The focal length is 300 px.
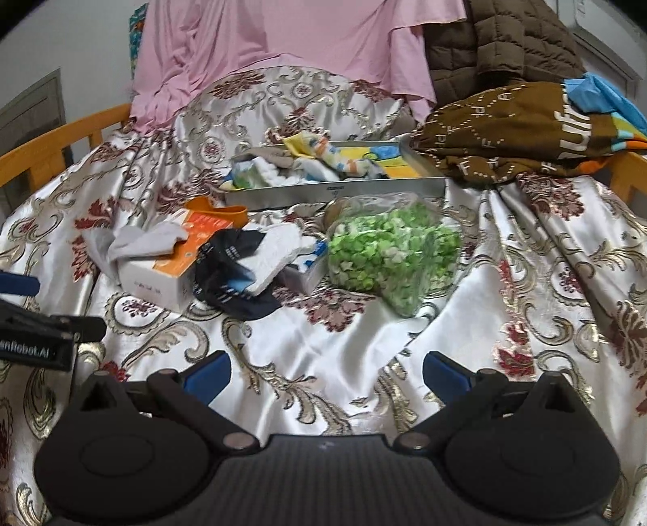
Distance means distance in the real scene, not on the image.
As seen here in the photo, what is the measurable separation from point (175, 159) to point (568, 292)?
0.69m

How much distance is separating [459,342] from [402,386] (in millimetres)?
61

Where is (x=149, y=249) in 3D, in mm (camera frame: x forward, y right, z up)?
(246, -168, 30)

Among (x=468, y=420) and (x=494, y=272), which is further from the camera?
(x=494, y=272)

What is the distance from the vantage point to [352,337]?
0.26m

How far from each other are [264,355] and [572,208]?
0.42m

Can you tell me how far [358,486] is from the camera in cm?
4.3

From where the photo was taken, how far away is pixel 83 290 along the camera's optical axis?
22.5 centimetres

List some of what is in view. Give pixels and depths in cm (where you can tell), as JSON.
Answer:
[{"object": "grey sock", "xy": [142, 243], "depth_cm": 25.6}, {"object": "white sock", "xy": [275, 255], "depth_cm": 29.4}, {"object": "brown garment", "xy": [506, 134], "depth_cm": 41.1}, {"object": "orange cup", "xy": [223, 211], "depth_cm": 36.1}, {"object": "metal tray", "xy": [336, 190]}, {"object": "black sock", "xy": [227, 279], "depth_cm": 26.3}]

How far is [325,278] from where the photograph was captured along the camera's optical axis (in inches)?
12.48

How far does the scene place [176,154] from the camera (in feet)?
1.77

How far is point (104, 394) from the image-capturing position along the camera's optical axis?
0.211 ft

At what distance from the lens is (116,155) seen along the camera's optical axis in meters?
0.45

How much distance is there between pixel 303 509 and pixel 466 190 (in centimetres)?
51.5

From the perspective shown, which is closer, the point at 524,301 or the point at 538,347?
the point at 538,347

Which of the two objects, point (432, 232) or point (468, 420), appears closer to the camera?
point (468, 420)

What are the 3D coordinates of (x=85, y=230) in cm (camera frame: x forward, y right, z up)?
(28.2, -30.5, 6.4)

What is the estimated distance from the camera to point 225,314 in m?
0.26
